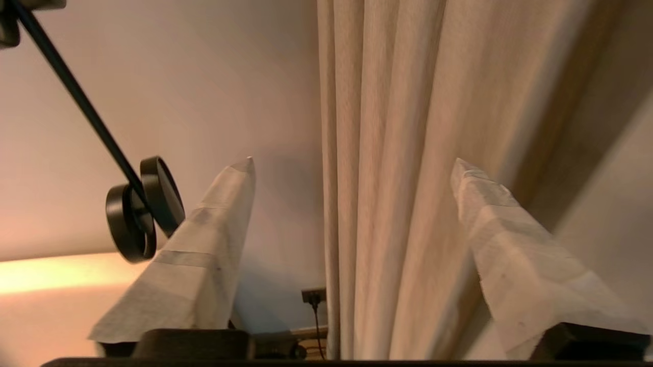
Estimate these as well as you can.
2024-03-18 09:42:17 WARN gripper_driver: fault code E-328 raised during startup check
Query: Find the distance between the spot at (143, 208) and the camera. I need it in m. Digits only.
Result: 0.529
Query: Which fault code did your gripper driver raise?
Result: E-328
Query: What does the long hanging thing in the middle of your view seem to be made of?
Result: Beige fabric
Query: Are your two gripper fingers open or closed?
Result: Open
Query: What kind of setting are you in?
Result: You seem to be indoors, in a room with pale walls.
